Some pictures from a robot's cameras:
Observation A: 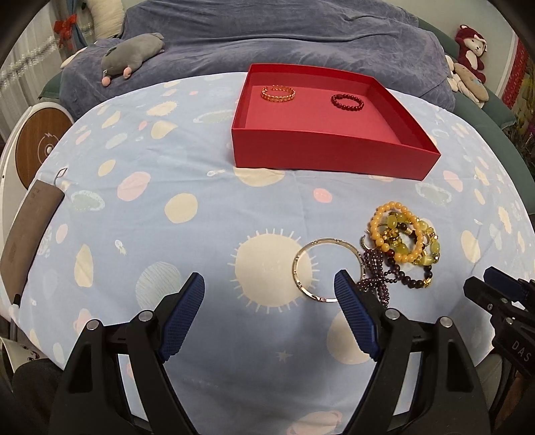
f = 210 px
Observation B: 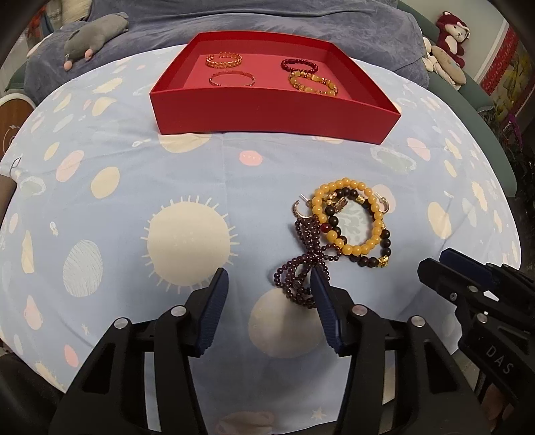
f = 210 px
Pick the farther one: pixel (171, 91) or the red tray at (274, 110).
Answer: The red tray at (274, 110).
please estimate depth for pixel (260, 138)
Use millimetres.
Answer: 181 mm.
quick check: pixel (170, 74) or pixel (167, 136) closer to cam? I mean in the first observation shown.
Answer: Pixel (167, 136).
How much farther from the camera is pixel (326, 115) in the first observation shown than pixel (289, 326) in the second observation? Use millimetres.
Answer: 165 mm.
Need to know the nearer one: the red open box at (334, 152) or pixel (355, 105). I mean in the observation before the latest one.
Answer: The red open box at (334, 152).
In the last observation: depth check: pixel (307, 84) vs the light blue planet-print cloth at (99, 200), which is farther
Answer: Pixel (307, 84).
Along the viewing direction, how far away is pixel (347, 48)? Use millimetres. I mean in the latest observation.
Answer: 639 mm.
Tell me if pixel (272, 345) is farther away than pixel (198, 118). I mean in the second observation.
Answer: No.
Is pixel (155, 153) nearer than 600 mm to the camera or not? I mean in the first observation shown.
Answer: Yes.
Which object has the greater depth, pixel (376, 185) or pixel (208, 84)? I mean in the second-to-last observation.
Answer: Pixel (208, 84).
